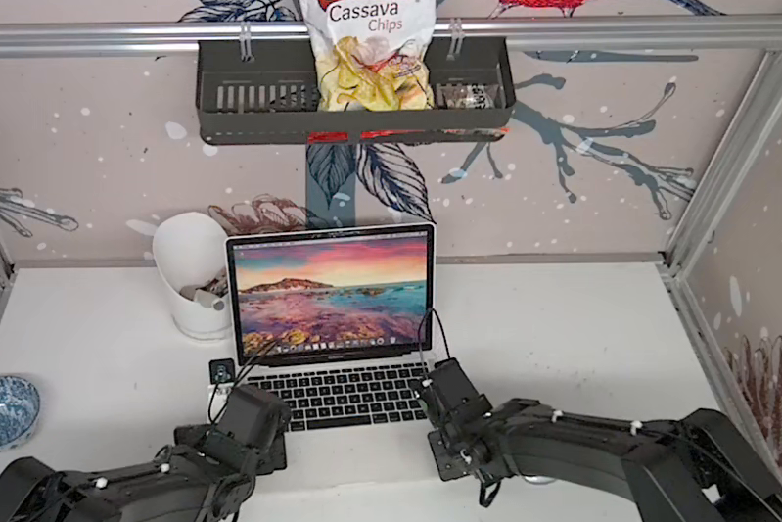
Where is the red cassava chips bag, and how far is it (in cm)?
(371, 9), 84.0 cm
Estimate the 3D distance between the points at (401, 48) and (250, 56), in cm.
20.5
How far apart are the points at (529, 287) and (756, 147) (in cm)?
38.4
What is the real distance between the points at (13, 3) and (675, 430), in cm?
91.8
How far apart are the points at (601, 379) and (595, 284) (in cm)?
20.2
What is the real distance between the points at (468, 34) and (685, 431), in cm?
59.1
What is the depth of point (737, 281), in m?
1.129
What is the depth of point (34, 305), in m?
1.199
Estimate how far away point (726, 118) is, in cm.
108.6
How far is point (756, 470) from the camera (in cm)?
53.2
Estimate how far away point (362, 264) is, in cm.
103.3
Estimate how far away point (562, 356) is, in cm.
110.4
